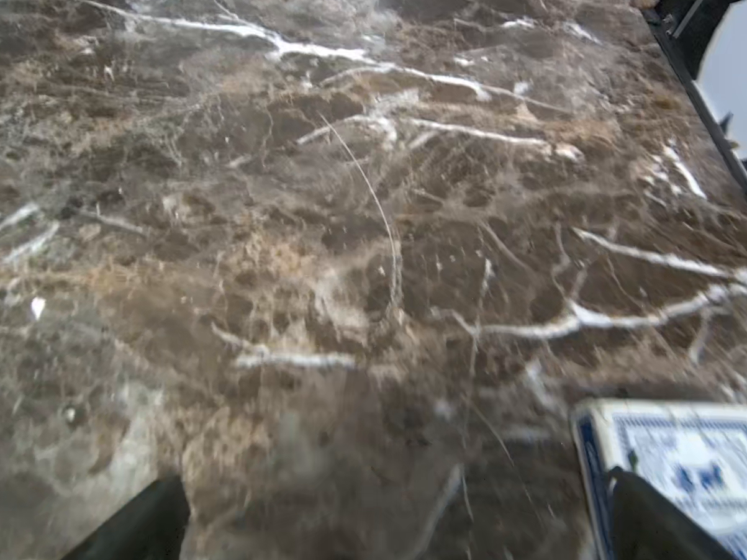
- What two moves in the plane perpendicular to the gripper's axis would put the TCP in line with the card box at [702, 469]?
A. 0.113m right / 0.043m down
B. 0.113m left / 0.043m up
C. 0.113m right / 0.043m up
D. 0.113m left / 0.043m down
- A
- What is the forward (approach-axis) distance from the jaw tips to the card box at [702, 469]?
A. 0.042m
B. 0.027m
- A
